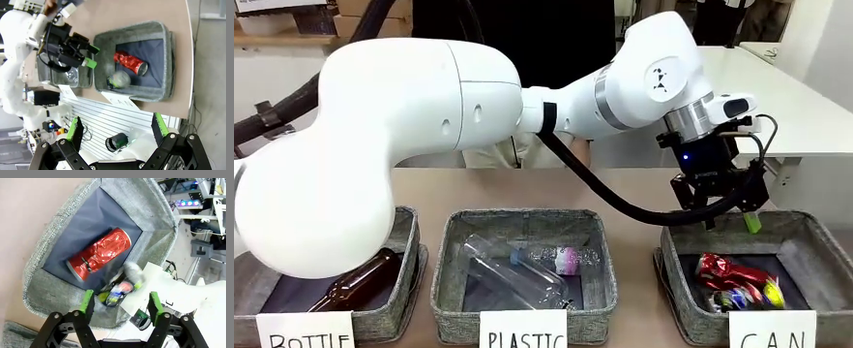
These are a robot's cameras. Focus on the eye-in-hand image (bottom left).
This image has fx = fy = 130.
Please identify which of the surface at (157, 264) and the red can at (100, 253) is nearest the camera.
the red can at (100, 253)
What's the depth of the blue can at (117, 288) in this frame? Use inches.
11 inches
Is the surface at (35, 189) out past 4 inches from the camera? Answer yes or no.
yes
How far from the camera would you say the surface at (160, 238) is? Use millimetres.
307 millimetres
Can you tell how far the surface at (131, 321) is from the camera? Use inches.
22 inches
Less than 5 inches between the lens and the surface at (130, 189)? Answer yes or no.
no
